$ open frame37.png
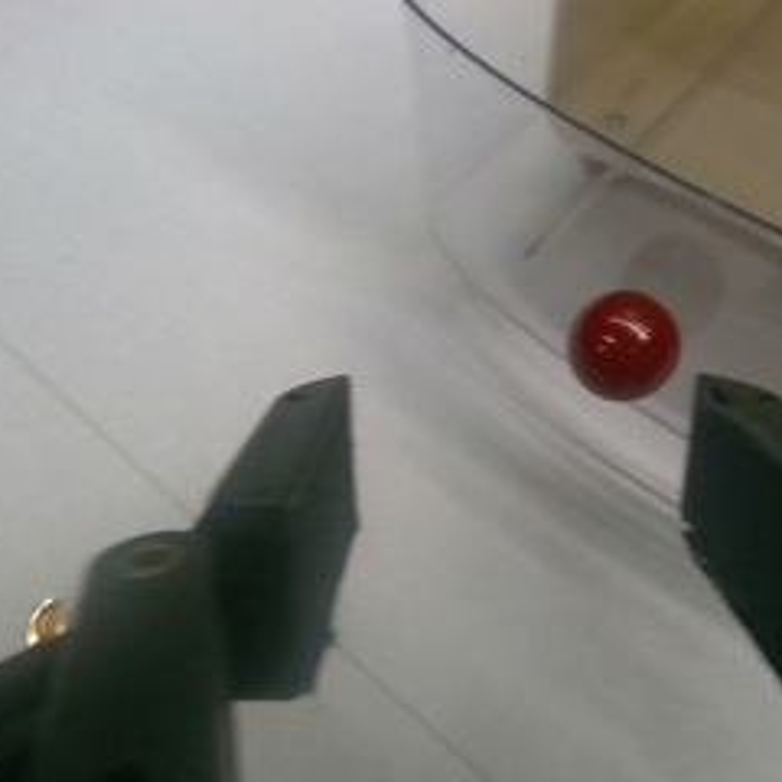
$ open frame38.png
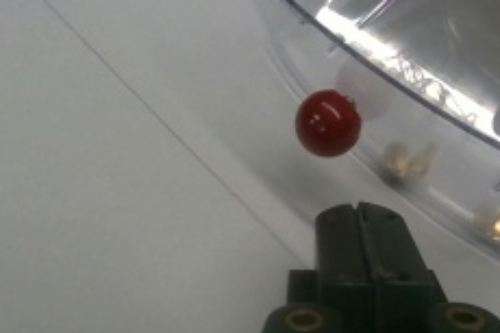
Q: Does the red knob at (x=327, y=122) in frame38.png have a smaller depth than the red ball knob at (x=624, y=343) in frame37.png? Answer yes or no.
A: No
